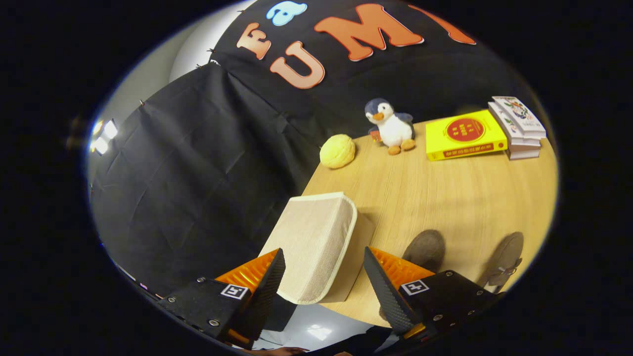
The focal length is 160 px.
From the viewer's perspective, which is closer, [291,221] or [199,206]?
[291,221]

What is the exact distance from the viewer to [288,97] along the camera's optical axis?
0.933 m

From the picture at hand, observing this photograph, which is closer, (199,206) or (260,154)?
(199,206)

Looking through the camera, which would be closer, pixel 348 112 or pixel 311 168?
pixel 348 112

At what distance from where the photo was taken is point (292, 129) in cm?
111.1

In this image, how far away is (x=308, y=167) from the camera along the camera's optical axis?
3.987 feet

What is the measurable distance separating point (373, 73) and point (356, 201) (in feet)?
2.166

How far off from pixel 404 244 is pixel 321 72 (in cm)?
92.4

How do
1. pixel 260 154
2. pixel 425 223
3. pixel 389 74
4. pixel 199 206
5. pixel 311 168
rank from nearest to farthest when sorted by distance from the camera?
pixel 425 223, pixel 389 74, pixel 199 206, pixel 260 154, pixel 311 168

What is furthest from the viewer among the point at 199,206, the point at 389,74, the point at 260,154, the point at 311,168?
the point at 311,168

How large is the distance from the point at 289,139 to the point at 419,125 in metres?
0.857

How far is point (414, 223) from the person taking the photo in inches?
14.71

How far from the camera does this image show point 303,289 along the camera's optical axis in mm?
241

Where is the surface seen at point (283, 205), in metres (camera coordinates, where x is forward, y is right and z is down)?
(1.087, -0.265, 0.169)

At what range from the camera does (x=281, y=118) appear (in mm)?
1069

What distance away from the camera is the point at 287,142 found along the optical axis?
110.0cm

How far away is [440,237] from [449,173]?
0.714 feet

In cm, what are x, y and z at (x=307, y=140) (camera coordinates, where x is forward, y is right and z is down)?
(118.4, -10.8, -38.6)

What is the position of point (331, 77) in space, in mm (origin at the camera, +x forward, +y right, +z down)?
(663, 49, -635)

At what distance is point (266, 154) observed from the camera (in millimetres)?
1053

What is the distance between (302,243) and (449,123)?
631 mm

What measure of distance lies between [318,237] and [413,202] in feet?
0.968

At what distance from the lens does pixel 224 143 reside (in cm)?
86.3
